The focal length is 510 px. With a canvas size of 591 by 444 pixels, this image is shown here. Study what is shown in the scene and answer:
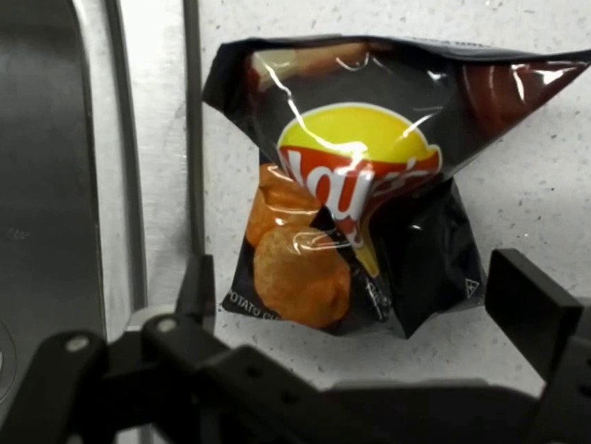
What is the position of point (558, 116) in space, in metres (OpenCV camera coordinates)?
(0.115, -0.047, 0.235)

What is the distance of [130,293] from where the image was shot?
0.796 feet

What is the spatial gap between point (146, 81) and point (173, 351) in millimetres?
146

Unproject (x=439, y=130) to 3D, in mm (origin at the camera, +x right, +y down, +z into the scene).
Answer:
(44, -28, 161)

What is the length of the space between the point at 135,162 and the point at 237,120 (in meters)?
0.06

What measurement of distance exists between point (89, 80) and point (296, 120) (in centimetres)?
10.9

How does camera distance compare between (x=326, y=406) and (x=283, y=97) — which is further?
(x=283, y=97)

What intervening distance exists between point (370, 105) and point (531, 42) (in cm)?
10.9

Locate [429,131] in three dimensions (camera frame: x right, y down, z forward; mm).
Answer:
(40, -28, 160)

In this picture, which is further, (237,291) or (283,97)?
(237,291)

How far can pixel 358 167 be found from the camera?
0.16 metres

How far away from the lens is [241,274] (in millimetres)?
231

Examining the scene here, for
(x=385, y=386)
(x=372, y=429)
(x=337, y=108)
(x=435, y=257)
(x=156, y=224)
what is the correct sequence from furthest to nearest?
(x=156, y=224), (x=435, y=257), (x=337, y=108), (x=385, y=386), (x=372, y=429)

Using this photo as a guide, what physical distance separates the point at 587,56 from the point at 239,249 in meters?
0.15

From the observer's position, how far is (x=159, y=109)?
0.22 metres

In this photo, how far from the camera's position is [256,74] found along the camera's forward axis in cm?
16.8

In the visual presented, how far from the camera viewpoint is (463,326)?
26.1 cm

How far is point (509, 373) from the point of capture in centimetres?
26.9

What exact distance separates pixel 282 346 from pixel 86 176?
0.20 m

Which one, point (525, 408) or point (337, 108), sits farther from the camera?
point (337, 108)

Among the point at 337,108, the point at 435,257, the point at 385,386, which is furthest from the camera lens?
the point at 435,257

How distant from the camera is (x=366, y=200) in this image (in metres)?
0.17

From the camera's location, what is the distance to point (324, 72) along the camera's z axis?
0.16 m
